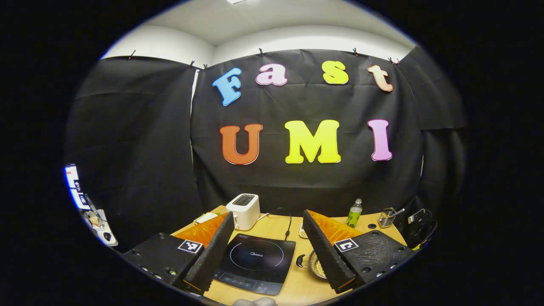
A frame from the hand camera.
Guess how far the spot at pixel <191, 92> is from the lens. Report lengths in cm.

88.1 cm

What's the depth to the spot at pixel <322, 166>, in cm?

76.0 cm

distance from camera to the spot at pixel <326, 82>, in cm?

70.6 cm

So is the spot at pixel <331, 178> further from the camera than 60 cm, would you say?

Yes

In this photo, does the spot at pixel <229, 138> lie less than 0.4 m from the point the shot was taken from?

No

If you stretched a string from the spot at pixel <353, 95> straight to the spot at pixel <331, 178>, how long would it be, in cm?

61.7 cm

